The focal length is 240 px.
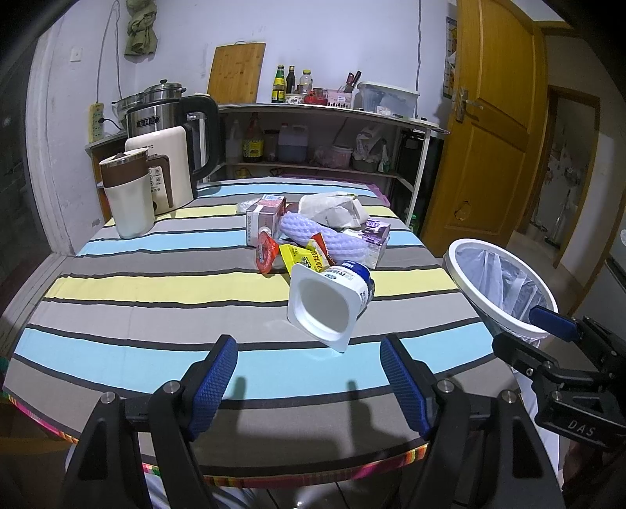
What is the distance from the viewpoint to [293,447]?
0.127 metres

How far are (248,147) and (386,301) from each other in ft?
4.025

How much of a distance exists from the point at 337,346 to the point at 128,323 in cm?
20.7

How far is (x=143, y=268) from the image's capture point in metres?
0.256

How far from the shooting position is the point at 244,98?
3.439ft

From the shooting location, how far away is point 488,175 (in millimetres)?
1002

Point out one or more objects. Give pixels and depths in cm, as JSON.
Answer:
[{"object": "door", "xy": [493, 129], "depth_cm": 82.5}, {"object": "tablecloth", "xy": [157, 286], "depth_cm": 23.5}, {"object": "yogurt cup", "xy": [329, 302], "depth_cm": 18.7}]

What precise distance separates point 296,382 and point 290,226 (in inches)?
7.12

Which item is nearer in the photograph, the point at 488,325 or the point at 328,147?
the point at 488,325

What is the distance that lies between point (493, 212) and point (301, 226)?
149.0 cm

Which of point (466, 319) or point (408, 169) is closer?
point (466, 319)

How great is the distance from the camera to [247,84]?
1005mm

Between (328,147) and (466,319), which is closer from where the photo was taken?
(466,319)

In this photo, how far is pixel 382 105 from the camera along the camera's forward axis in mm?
970

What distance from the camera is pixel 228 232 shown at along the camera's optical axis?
0.338m

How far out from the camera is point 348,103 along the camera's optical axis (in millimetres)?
1070

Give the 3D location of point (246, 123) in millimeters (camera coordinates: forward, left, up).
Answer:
(1081, 344, 807)

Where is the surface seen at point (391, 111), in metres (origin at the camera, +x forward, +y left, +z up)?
(0.967, -0.411, 0.825)
